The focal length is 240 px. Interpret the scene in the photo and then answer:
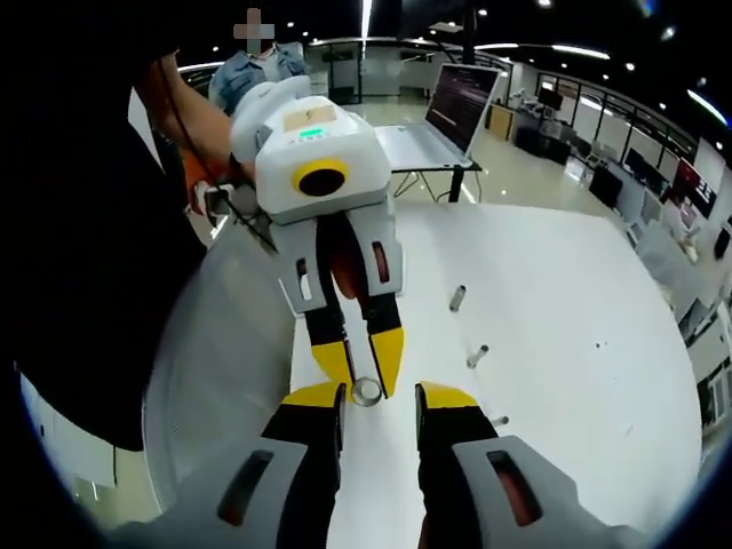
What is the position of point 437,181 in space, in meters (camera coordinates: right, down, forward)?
(0.665, -1.060, 2.403)

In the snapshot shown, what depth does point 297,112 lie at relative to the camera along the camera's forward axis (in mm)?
91

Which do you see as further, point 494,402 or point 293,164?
point 494,402

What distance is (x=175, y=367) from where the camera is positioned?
19.7 centimetres

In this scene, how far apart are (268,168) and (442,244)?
0.461m

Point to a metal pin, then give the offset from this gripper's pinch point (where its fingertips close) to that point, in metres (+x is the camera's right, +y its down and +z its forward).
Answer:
[456,299], offset (0.125, -0.031, 0.246)

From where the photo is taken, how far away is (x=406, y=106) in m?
4.500

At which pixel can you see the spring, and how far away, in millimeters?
(366, 391), 148 millimeters

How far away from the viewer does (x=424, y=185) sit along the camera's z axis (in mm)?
2303

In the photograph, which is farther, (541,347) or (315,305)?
(541,347)

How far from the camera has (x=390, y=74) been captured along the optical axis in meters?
4.228

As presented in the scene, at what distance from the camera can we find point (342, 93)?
474.2 centimetres

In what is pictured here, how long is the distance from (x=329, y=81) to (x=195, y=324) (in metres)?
6.709

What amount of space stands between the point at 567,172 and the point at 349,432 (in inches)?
213.88

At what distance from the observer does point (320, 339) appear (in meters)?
0.141

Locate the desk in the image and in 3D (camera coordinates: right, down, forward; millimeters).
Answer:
(572,320), at (402, 84, 370)

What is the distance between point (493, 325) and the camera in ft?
1.234

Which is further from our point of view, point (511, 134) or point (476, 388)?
point (511, 134)

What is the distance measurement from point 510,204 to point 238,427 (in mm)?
2693

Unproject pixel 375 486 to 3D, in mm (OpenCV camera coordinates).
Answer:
(0, 258, 220)
